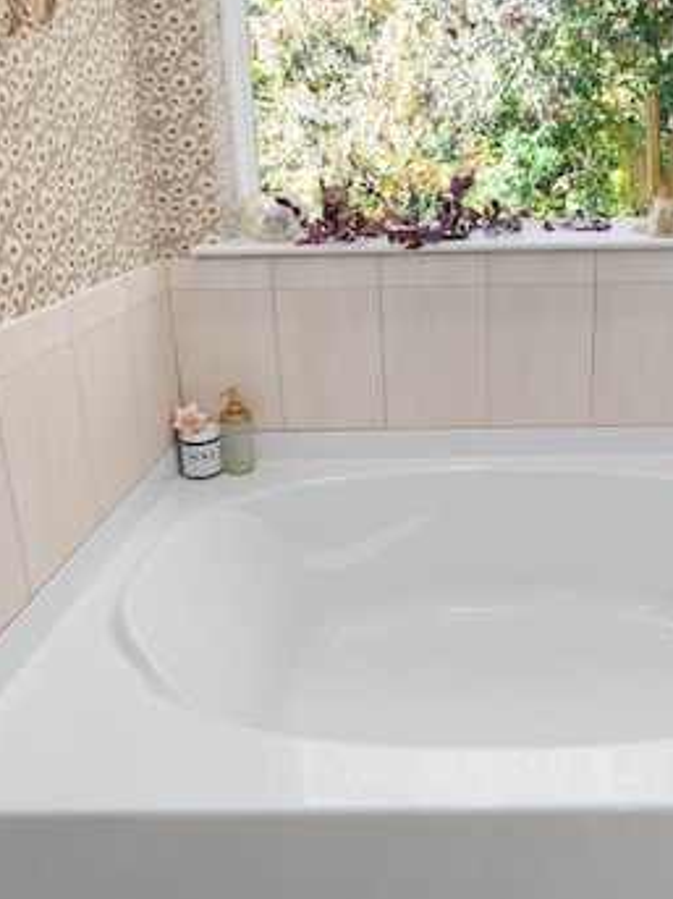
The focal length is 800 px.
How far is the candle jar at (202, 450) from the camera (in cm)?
182.0
